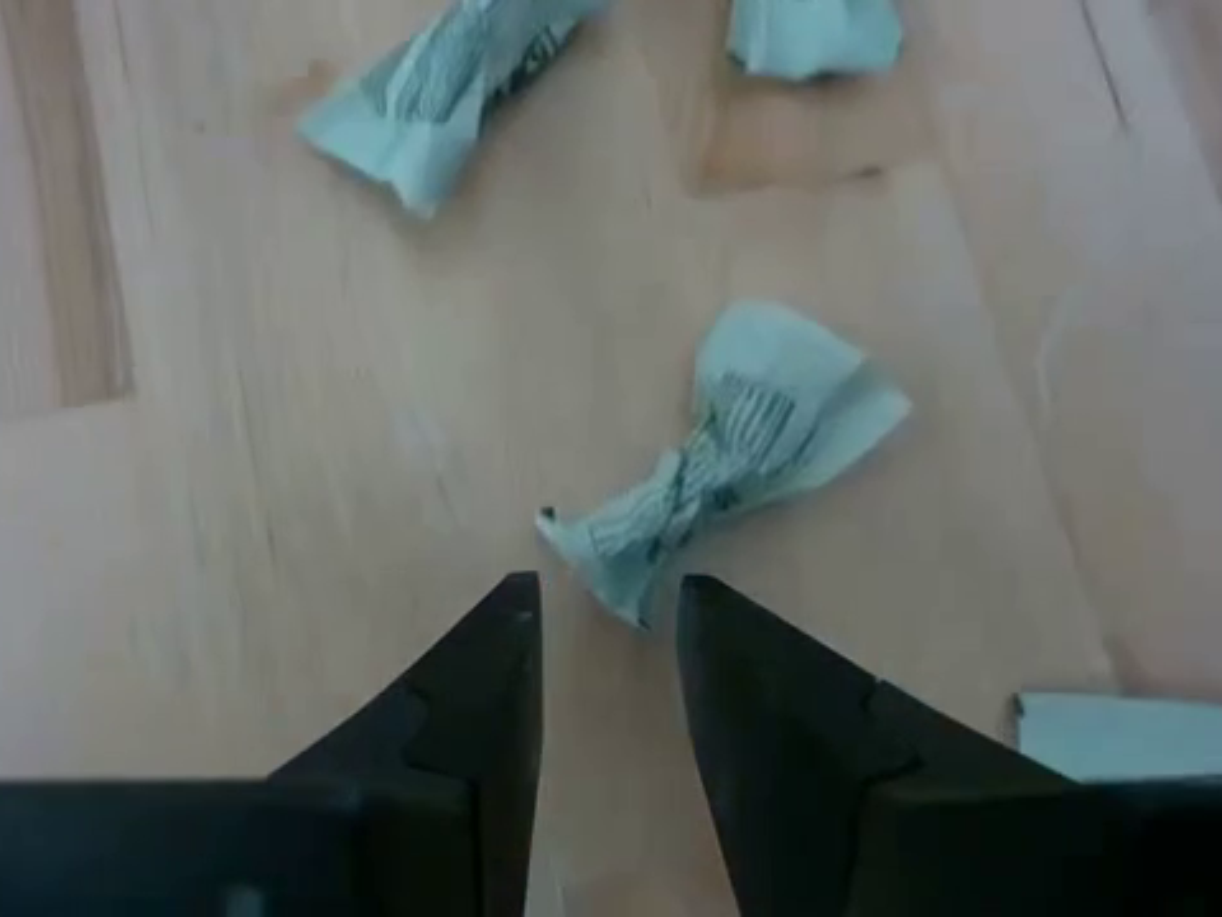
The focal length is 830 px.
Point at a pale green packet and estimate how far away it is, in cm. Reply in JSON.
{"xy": [800, 406], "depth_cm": 11.3}
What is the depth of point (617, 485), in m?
0.12
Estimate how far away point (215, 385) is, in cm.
11.9
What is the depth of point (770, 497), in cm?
11.6
